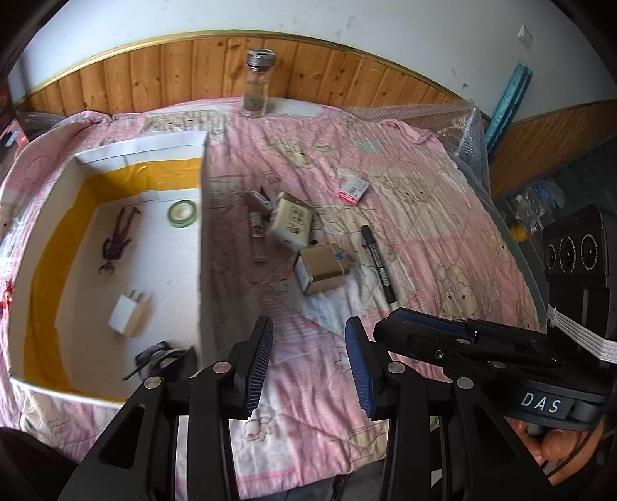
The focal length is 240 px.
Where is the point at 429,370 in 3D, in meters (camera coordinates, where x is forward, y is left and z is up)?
(0.282, -0.174, -0.157)

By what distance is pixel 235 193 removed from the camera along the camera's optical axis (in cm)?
36.5

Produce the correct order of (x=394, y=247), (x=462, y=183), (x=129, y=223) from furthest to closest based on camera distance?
(x=462, y=183)
(x=394, y=247)
(x=129, y=223)

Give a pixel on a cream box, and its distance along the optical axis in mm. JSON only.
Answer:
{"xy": [291, 226], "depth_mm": 317}

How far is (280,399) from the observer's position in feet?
0.743

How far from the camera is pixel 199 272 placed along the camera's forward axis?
16.4cm

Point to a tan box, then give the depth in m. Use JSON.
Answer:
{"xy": [322, 268], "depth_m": 0.278}

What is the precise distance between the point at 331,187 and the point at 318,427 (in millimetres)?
387

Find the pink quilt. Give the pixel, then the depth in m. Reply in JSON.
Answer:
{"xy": [424, 239], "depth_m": 0.419}

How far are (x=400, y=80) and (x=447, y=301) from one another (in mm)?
674

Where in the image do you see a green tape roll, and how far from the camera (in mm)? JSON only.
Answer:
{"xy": [182, 214], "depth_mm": 314}

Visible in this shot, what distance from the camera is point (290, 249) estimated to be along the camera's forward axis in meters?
0.332

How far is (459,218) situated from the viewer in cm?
49.9

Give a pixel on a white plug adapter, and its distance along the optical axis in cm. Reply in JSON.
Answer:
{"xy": [129, 314], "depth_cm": 21.1}

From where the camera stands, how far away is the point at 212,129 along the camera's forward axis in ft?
1.499

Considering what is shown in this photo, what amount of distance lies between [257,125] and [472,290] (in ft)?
1.974

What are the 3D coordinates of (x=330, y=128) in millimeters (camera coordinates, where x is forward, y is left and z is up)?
(564, -60, 356)

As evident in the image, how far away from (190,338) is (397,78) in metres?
0.840

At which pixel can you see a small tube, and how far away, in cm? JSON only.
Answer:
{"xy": [257, 241], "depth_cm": 32.5}

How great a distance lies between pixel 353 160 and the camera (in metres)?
0.500

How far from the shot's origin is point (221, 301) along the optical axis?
27.0 centimetres

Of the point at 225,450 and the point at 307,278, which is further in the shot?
the point at 307,278

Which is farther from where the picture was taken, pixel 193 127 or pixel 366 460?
pixel 193 127
